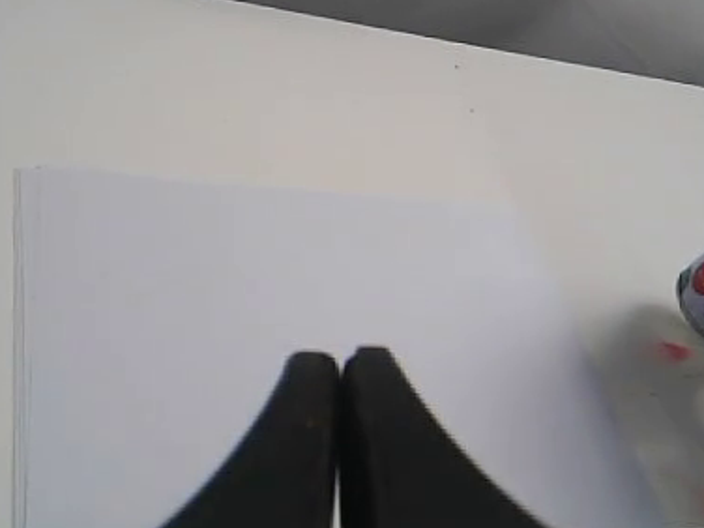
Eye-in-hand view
I want to know how far pixel (88, 23) is from the camera. Report lengths in centimetres. Tell me briefly. -> Looks like 55.2 cm.
Which of pixel (527, 465) and pixel (270, 21) is at the front, depth-wise? Tell me briefly. -> Going with pixel (527, 465).
I'm checking: pixel (630, 296) further than 80 cm from the camera? (Y/N) -> N
Pixel (500, 145) or pixel (439, 328), which one's closer? Tell me briefly. -> Pretty sure it's pixel (439, 328).
